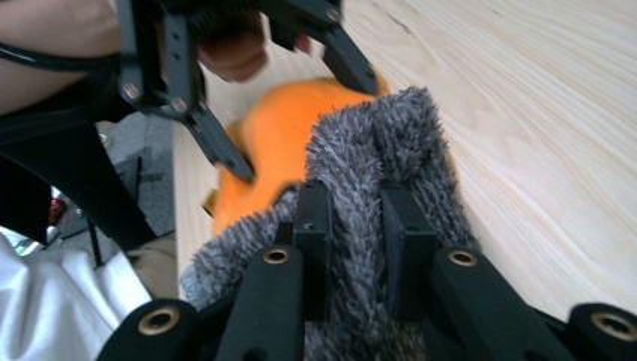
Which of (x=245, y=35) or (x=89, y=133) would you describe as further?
(x=89, y=133)

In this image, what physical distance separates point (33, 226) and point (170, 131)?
2.038 feet

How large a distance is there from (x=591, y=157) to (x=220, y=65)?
0.788 ft

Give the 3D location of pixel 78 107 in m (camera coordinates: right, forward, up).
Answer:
(-0.226, 0.305, 0.069)

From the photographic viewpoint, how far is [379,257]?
0.08 metres

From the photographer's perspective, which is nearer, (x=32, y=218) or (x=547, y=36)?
(x=547, y=36)

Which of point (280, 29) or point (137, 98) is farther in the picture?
point (280, 29)

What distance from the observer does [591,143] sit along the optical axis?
21.0cm

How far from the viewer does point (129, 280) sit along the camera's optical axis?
1.036 feet

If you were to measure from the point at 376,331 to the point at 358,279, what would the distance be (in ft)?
0.04

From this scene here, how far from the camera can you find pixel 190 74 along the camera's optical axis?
151mm

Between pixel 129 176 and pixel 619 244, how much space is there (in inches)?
59.46

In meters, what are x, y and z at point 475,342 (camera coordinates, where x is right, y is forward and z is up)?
(0.023, 0.047, -0.024)

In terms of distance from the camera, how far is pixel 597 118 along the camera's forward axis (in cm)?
22.0

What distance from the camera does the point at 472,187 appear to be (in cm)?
21.1

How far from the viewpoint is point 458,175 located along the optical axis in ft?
0.72

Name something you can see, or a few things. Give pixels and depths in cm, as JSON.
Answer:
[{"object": "grey fur", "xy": [382, 128], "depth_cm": 8.4}]

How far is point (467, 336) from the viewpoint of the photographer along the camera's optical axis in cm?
4.9
